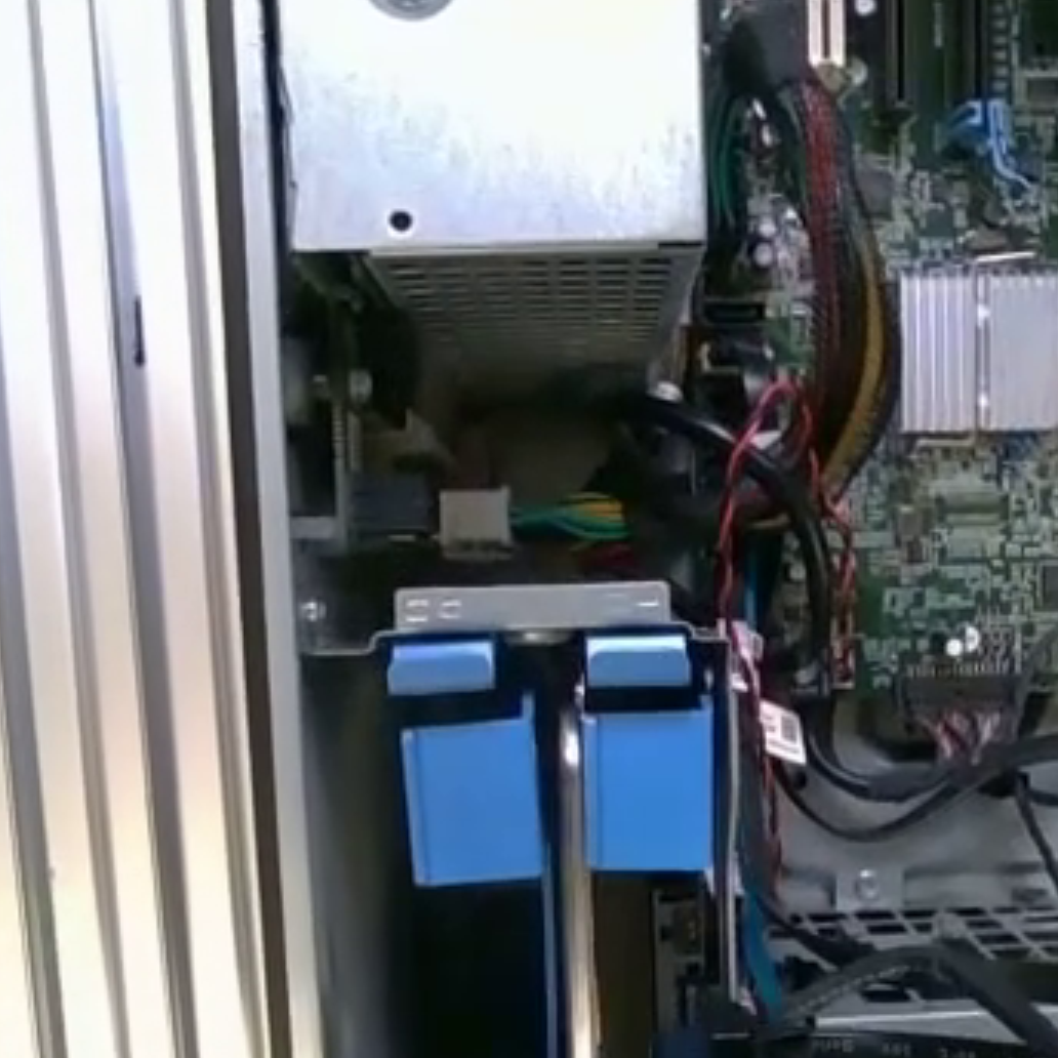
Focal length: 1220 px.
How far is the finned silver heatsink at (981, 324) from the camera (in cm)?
31.7
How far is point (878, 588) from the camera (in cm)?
33.6
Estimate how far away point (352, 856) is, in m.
0.22
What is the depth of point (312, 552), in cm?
19.7
